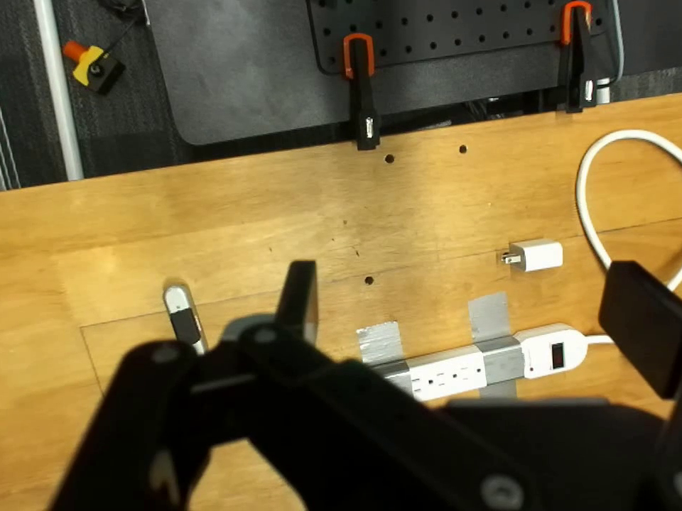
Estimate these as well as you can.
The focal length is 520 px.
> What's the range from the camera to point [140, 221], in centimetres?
54.0 cm
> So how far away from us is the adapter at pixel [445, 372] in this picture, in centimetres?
58.1 cm
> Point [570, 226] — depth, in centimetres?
58.4 cm
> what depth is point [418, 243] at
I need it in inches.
22.4 in
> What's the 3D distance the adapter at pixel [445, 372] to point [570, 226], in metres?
0.220 m
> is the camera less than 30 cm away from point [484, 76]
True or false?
false
